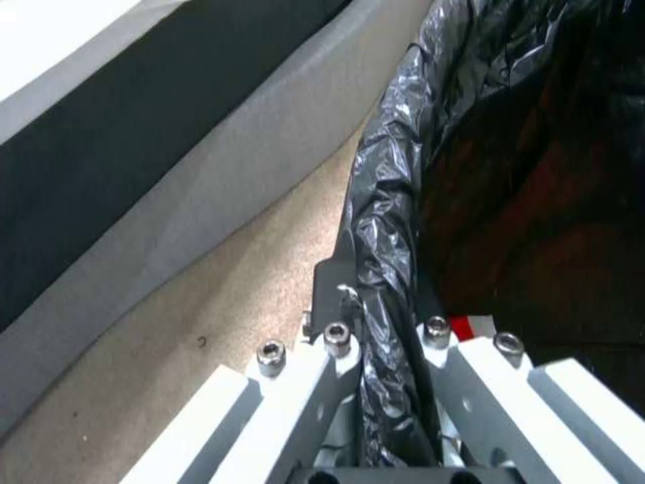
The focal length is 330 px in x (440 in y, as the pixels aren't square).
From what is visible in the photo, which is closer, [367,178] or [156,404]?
[367,178]

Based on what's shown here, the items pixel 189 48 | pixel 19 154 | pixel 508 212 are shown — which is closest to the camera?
pixel 508 212

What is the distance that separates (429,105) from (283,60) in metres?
0.424

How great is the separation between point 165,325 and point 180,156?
194 mm

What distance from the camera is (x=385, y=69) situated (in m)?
0.699

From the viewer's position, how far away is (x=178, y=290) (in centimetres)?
51.8

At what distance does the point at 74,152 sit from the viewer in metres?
0.310

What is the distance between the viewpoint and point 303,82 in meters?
0.519

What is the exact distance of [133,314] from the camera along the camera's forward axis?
50.6cm

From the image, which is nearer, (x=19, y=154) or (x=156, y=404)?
(x=19, y=154)

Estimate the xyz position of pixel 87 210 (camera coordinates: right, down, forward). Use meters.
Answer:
(-0.256, -0.030, 0.350)

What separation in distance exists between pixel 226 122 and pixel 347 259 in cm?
38.8

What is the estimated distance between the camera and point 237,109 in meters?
0.469

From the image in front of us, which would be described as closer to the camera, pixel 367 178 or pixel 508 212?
pixel 367 178

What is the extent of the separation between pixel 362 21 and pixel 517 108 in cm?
48.0

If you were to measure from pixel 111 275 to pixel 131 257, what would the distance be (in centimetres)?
3.3

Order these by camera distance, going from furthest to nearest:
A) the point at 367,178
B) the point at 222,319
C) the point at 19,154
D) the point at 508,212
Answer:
1. the point at 222,319
2. the point at 19,154
3. the point at 508,212
4. the point at 367,178

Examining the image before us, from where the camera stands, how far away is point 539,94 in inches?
6.75

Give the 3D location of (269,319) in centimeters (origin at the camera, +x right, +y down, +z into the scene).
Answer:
(-7.5, 7.6, 45.2)

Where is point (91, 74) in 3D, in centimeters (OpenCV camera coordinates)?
(-21.0, -11.7, 29.0)

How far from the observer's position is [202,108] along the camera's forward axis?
0.422 metres

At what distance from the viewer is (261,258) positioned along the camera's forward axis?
51.7cm

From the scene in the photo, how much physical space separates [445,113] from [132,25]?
0.302 meters
